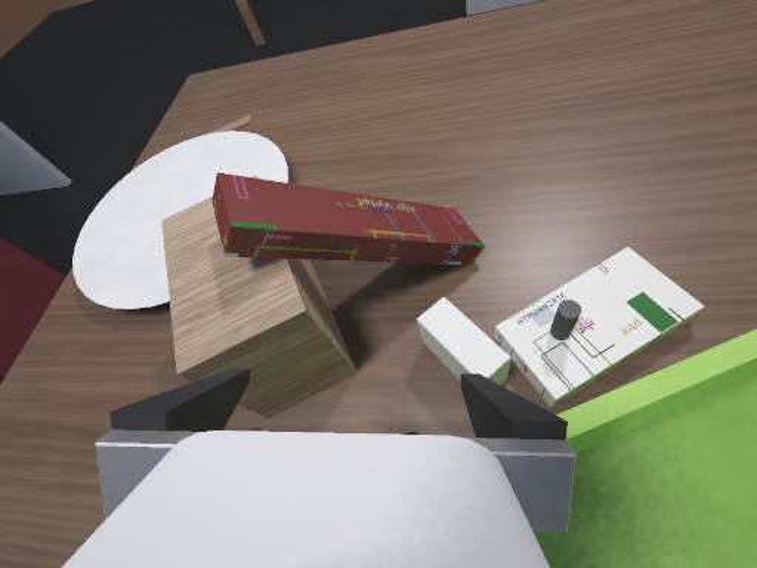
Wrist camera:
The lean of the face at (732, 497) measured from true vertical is 90 deg.
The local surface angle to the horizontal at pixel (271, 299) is 0 deg.
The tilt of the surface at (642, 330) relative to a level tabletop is 0 deg.
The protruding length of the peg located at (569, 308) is 3 centimeters.
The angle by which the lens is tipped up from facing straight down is 35 deg.
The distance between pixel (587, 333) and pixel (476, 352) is 8 centimeters.
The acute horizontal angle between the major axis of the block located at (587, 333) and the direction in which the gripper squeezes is 29 deg.
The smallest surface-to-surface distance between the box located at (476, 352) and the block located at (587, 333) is 1 centimeter.
